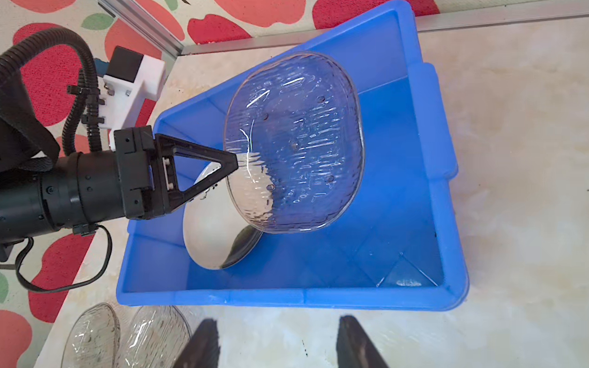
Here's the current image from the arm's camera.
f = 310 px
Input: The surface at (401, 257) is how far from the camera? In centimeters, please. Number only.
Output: 30.5
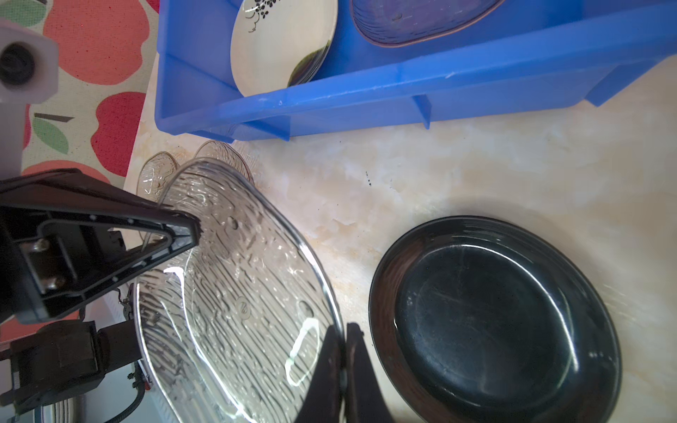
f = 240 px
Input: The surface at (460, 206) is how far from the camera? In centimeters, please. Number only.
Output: 19.0
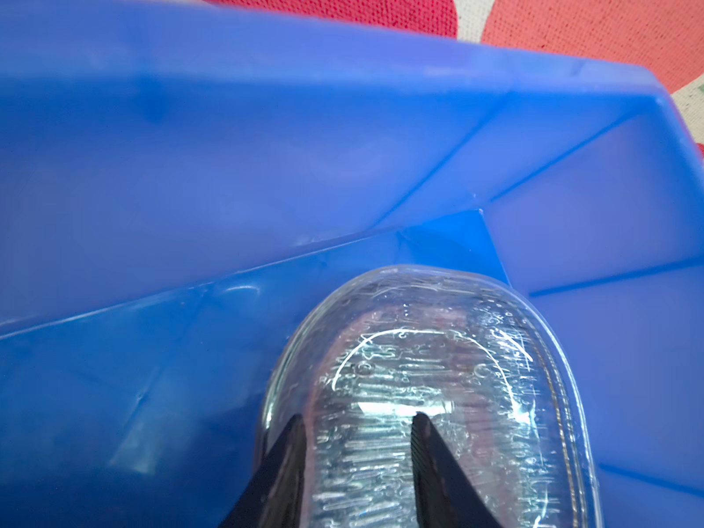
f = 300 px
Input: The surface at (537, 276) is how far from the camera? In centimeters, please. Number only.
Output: 16.9
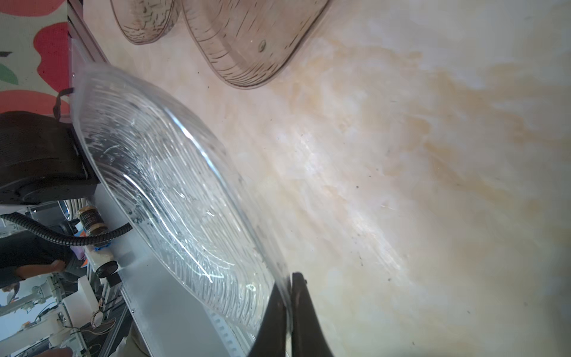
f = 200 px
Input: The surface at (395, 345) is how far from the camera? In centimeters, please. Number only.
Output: 15.5
